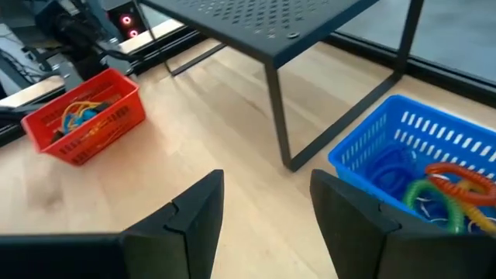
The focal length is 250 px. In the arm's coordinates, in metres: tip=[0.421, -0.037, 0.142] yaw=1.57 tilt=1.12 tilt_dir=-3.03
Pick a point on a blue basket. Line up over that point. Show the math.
Blue basket: pixel (419, 167)
Where the gripper would land: (297, 276)
Offset right in the image ≈ 0.135 m
Offset up in the image ≈ 0.089 m
Image right, in the arm's axes = (cos(yaw), sin(yaw)) = (cos(1.57), sin(1.57)) = (0.001, 1.000)
Image up, in the arm's axes = (-sin(yaw), cos(yaw)) = (-1.000, 0.001)
Move = offset right * image right + offset up * image up = 0.135 * (0.001, 1.000) + 0.089 * (-1.000, 0.001) = (-0.089, 0.135) m
Target = tip + move = (0.421, -0.037) + (-0.089, 0.135) = (0.332, 0.098) m
Length of the move = sqrt((-0.089)^2 + 0.135^2) = 0.162 m
Lined up already (within 0.02 m)? 0.162 >= 0.02, so no
